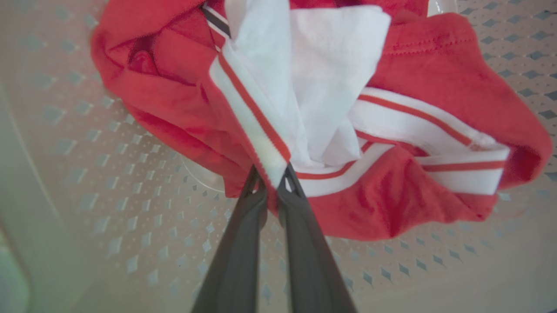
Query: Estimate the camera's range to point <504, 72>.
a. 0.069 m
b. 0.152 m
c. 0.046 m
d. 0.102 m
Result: b.
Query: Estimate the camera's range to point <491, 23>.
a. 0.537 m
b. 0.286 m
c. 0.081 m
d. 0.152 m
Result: d.
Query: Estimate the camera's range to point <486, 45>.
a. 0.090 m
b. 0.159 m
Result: b.
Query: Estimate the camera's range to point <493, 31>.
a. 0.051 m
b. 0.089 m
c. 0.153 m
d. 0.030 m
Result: c.
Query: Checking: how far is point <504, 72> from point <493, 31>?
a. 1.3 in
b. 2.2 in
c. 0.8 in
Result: a.
